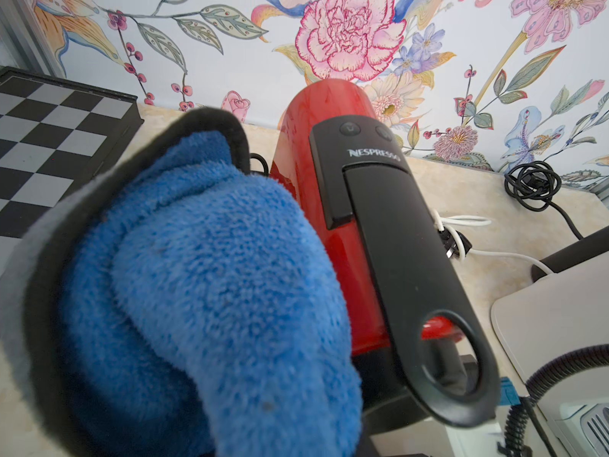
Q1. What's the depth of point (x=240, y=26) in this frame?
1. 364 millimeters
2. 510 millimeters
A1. 1

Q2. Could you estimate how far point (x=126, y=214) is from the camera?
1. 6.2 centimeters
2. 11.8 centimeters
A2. 1

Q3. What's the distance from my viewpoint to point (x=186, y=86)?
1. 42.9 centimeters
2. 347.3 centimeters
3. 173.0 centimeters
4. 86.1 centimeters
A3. 1

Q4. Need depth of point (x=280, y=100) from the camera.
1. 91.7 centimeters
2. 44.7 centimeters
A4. 2

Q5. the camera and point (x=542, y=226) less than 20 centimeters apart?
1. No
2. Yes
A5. 1

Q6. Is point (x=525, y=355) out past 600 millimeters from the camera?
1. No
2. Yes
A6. 1

